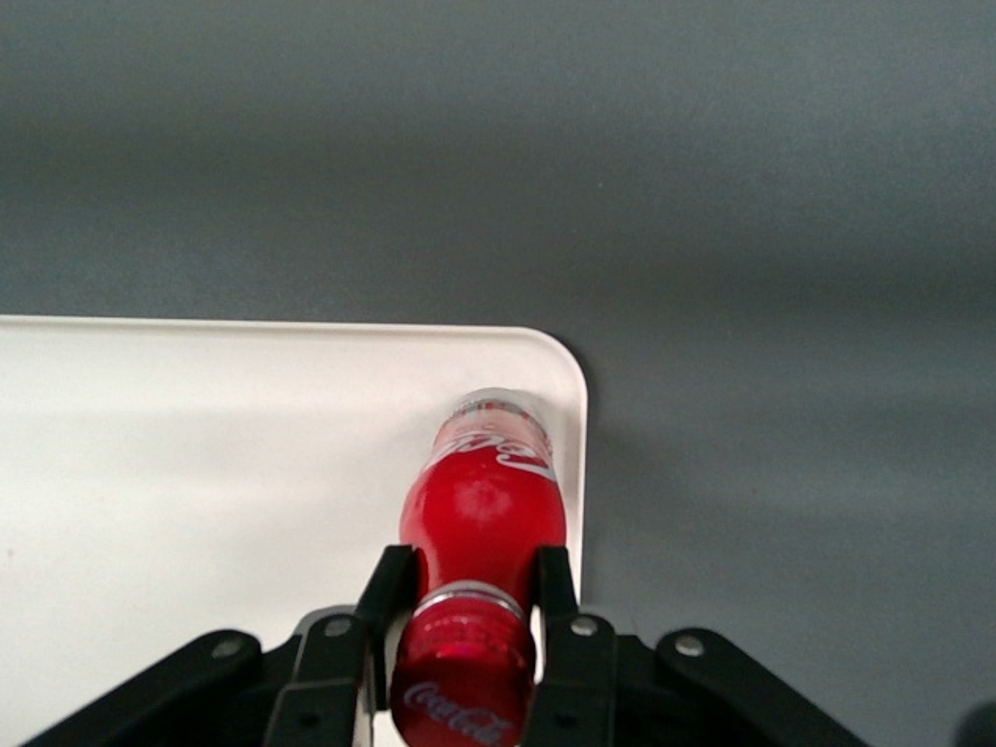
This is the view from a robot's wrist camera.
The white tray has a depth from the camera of 30.2 centimeters.
